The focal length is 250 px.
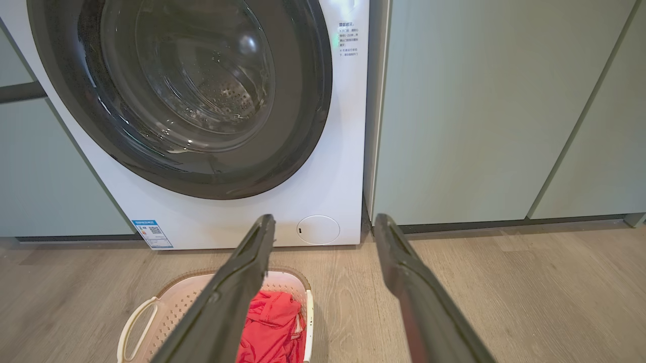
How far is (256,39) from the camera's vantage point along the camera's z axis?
1.317 feet

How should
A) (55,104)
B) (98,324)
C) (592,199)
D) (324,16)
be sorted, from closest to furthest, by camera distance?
(324,16) < (55,104) < (98,324) < (592,199)

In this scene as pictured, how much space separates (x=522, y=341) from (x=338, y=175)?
1.648 feet

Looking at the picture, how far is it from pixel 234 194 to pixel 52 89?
0.387m

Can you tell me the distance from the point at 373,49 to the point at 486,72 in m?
0.213

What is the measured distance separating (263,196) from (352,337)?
0.357m

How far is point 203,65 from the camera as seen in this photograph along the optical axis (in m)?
0.444

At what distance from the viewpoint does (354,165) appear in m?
0.530

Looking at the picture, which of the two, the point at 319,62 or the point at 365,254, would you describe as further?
the point at 365,254

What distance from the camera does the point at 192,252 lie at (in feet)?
2.377

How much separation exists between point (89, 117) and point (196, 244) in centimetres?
38.9

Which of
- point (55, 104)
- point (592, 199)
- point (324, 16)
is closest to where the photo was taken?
point (324, 16)

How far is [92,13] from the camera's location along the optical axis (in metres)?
0.368

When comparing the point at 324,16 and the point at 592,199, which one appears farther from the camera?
the point at 592,199

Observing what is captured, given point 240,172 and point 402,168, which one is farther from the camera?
point 402,168

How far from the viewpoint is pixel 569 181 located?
58.9cm

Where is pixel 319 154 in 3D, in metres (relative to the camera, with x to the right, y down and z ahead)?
(-0.003, -0.053, 0.510)

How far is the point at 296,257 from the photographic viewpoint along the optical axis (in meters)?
0.687

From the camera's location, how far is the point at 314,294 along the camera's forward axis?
0.595 meters

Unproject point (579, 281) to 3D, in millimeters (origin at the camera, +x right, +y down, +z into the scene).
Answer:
(626, 247, 566)

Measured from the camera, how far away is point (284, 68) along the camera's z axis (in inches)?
15.71

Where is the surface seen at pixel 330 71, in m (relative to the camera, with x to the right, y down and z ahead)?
(0.014, -0.171, 0.390)

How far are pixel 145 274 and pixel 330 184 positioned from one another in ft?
1.889
